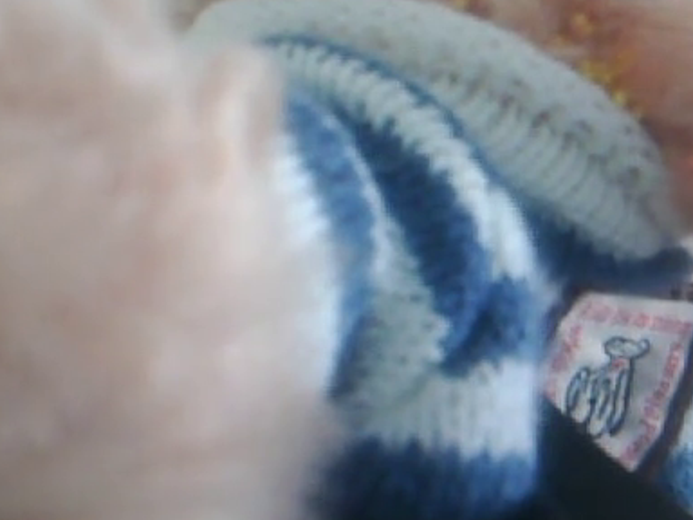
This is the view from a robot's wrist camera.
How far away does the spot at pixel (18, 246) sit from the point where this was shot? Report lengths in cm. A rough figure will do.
Estimated at 7 cm.
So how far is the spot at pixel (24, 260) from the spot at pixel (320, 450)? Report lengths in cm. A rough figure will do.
Somewhere around 3 cm.
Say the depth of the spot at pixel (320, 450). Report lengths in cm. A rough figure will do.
Its depth is about 8 cm.
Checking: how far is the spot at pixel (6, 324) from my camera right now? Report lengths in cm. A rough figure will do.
The camera is 7 cm from the spot at pixel (6, 324).
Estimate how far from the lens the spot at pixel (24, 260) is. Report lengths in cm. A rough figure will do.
It's roughly 7 cm from the lens.
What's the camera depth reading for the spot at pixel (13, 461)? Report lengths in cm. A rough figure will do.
The spot at pixel (13, 461) sits about 6 cm away.
